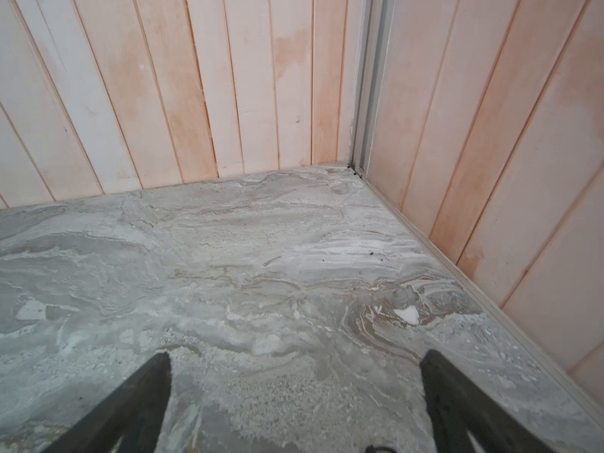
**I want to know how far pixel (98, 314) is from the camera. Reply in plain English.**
The distance from the camera to pixel (98, 314) is 9.2 inches.

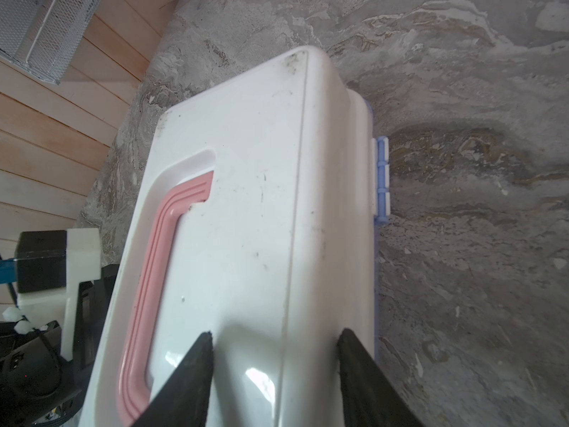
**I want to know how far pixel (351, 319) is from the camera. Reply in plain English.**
The distance from the camera to pixel (351, 319) is 4.0 inches.

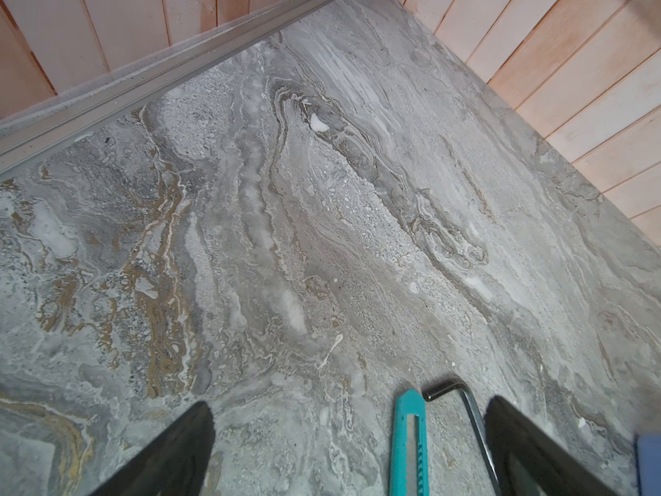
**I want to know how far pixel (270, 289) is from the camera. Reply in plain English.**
The distance from the camera to pixel (270, 289) is 8.5 inches.

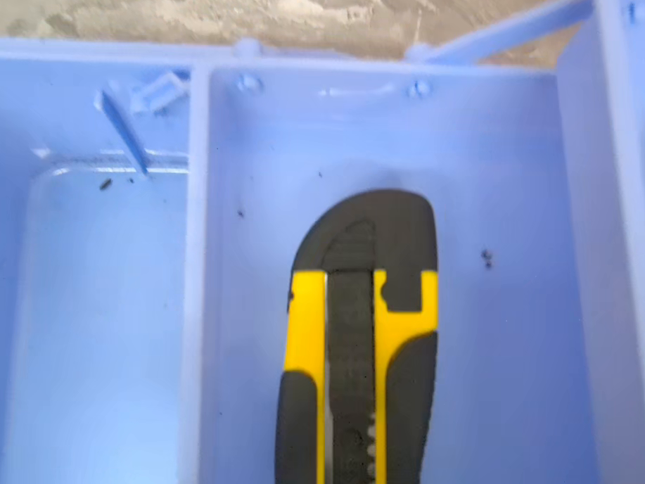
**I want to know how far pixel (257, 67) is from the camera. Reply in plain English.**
The distance from the camera to pixel (257, 67) is 4.8 inches.

